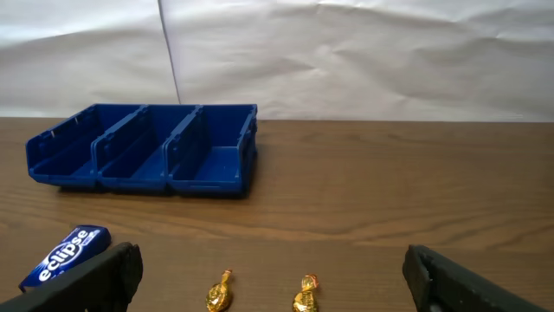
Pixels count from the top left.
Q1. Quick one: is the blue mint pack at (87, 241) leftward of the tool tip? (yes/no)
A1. yes

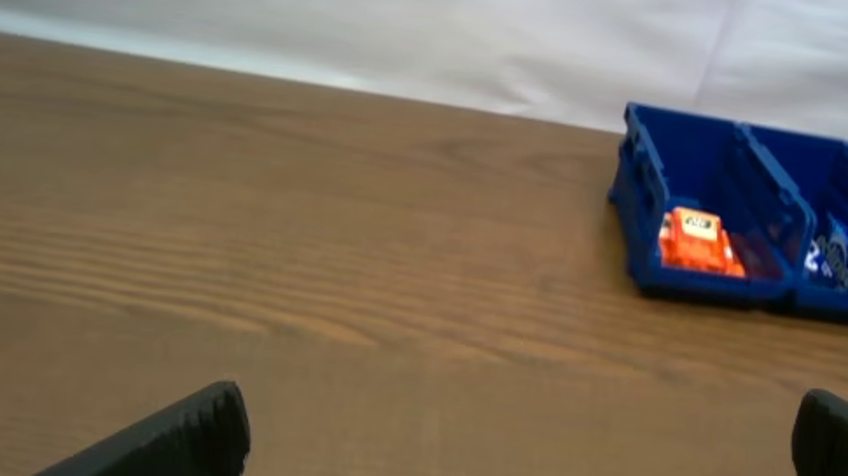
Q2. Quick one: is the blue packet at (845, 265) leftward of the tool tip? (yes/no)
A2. no

